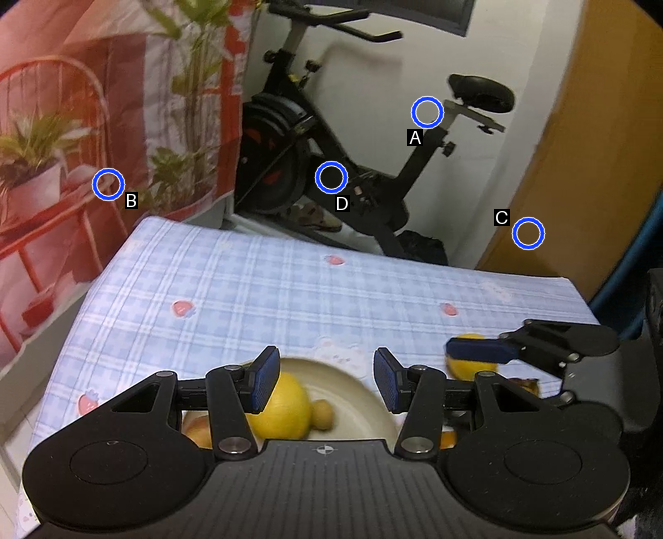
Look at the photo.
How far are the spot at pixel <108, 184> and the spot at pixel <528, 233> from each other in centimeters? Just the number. 98.3
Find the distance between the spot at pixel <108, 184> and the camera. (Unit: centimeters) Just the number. 58.8
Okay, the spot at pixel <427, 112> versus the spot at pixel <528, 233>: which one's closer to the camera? spot at pixel <528, 233>
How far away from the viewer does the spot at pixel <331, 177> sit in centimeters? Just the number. 105.3
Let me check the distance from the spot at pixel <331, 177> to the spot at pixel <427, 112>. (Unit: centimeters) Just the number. 46.1
